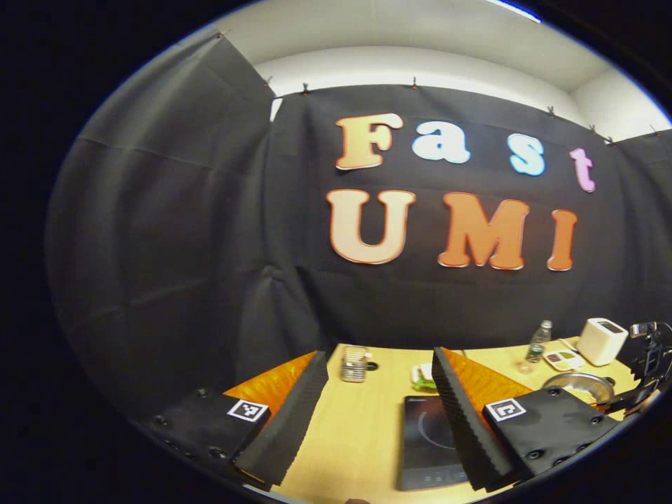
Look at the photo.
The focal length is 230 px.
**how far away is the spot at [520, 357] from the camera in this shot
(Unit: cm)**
The spot at [520, 357] has a depth from the camera of 54.4 cm.

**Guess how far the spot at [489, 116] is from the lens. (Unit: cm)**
From the lens, the spot at [489, 116] is about 66.0 cm away.

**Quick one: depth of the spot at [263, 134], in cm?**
The spot at [263, 134] sits 95.8 cm from the camera.

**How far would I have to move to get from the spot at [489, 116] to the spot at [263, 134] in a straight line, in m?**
The 3D distance between the spot at [489, 116] and the spot at [263, 134] comes to 1.098 m.

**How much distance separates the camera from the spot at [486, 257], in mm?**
Looking through the camera, the spot at [486, 257] is about 678 mm away.

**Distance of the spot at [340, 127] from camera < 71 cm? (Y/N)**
N

